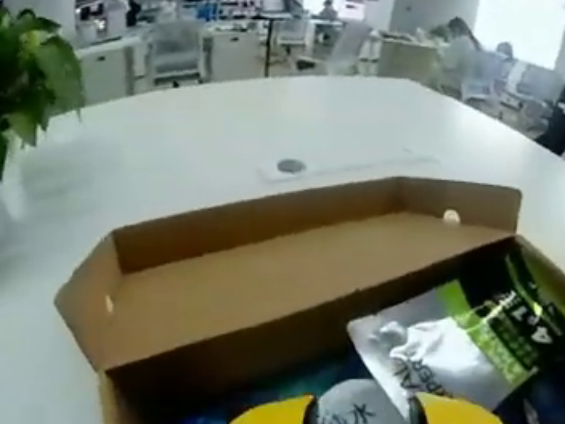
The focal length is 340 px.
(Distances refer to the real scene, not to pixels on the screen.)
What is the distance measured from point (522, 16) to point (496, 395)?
18.595 ft

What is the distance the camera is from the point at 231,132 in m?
0.604

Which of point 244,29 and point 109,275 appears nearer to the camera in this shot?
point 109,275

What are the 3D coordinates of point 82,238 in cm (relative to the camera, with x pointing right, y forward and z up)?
(-24.4, 35.6, -2.3)

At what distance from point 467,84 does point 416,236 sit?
3.101 meters

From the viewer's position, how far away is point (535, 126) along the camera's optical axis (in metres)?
2.737

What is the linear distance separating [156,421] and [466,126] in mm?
840

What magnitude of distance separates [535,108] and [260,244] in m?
3.738

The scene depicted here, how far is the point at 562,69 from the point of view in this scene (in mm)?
3181

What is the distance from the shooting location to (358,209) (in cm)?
34.5

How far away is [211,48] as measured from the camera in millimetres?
2696

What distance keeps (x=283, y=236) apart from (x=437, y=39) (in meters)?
4.280

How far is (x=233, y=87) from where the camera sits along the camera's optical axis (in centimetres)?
89.4

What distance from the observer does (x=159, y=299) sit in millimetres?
208

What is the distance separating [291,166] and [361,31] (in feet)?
7.729

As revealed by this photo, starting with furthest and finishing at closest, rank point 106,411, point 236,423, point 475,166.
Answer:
point 475,166, point 106,411, point 236,423

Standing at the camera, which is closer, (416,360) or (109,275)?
(416,360)

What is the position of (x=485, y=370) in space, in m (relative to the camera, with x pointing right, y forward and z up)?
(0.104, 0.141, -0.084)

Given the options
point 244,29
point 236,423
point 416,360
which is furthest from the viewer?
point 244,29

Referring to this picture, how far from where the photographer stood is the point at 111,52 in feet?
7.868

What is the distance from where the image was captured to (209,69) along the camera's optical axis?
2803 millimetres

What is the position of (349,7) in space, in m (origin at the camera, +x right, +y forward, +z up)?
(0.596, 3.273, 2.322)

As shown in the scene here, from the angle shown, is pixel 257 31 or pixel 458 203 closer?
pixel 458 203
